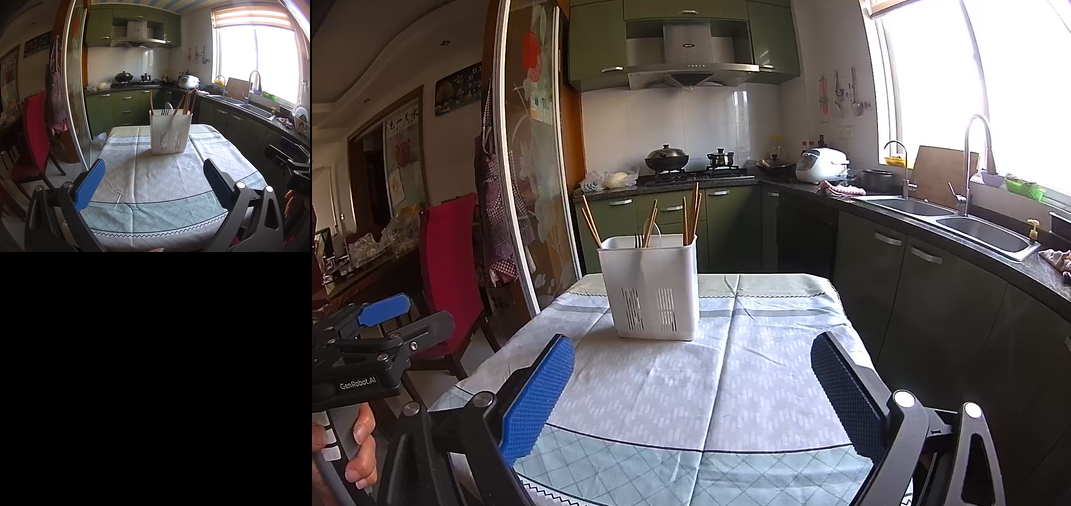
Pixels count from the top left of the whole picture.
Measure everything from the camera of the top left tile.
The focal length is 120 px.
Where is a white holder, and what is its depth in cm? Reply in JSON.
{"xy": [171, 132], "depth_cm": 40.5}
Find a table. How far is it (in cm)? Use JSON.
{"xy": [147, 180], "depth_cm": 32.8}
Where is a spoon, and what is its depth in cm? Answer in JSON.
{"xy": [169, 107], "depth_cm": 43.0}
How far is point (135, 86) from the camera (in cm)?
178.0
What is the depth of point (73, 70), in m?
0.900
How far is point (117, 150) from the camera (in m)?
0.459
